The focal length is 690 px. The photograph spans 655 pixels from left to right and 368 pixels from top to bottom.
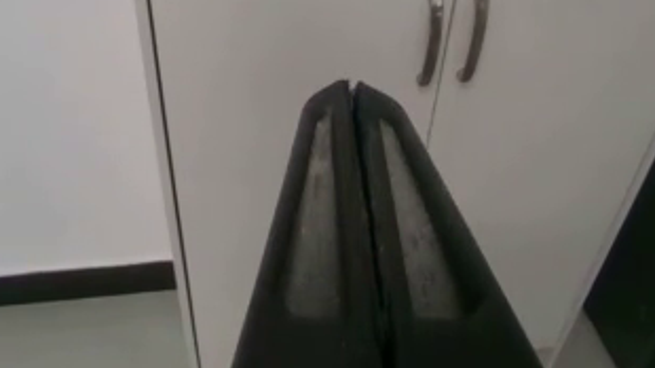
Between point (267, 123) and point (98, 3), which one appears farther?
point (98, 3)

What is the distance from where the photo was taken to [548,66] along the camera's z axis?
64.3cm

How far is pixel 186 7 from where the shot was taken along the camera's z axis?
0.518 m

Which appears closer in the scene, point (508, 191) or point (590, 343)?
point (508, 191)

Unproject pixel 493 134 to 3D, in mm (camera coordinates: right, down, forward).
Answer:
(164, -51, 692)

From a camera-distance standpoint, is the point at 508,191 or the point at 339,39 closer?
the point at 339,39

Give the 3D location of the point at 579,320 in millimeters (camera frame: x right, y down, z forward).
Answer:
(434, 232, 1229)

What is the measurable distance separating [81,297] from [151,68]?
0.758 meters

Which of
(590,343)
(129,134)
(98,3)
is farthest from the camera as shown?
(590,343)

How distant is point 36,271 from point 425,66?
81.4 cm

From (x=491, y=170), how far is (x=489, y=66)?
0.456 feet

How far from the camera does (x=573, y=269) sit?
900 mm

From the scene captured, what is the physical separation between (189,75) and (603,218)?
1.732 ft

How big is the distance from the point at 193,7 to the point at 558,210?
1.614 ft

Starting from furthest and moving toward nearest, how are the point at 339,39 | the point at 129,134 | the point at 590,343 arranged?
the point at 590,343, the point at 129,134, the point at 339,39

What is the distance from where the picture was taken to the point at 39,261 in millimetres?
1121

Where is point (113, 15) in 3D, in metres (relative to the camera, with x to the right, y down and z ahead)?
(-0.267, -0.210, 0.836)

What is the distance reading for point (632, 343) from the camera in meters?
1.109

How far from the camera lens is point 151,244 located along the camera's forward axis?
1.139 m

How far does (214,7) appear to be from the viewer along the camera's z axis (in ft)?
1.718

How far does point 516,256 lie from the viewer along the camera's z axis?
2.808 ft

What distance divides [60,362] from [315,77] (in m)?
0.767

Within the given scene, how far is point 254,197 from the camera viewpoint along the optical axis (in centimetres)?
68.6
